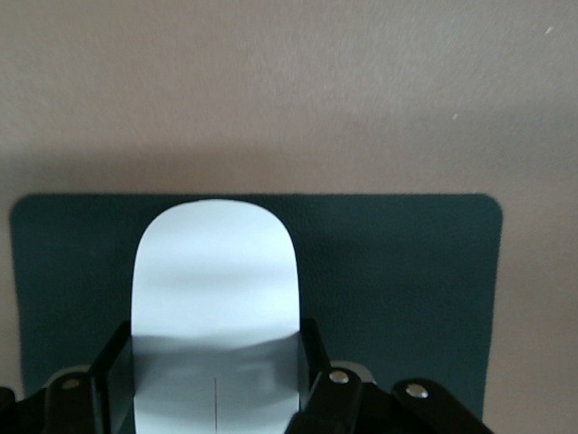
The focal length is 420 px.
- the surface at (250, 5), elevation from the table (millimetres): 0
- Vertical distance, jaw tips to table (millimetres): 15
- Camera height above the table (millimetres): 168
